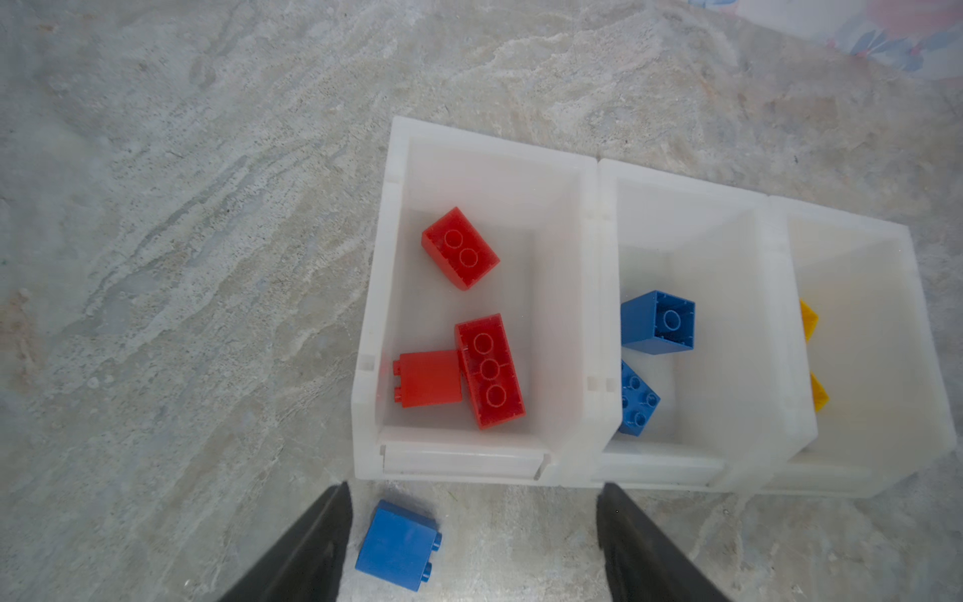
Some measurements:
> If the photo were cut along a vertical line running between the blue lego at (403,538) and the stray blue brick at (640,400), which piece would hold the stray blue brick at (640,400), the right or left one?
right
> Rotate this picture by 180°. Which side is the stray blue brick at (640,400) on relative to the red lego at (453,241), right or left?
left
